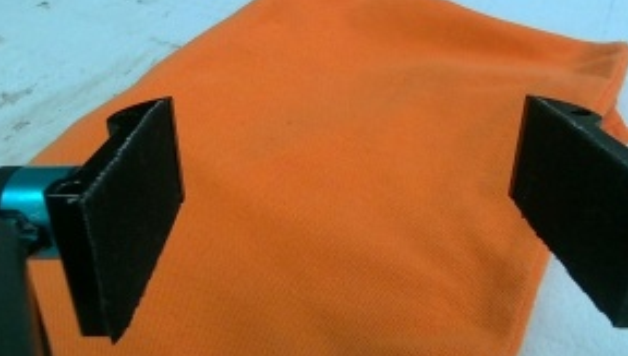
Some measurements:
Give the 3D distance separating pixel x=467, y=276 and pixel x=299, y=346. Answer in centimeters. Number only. 6.3
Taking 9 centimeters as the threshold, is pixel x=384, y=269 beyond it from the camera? yep
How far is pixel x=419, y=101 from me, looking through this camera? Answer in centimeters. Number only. 23.8
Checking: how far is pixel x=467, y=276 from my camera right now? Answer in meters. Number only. 0.168
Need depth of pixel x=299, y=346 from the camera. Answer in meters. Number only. 0.164
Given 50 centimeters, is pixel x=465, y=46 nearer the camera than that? yep
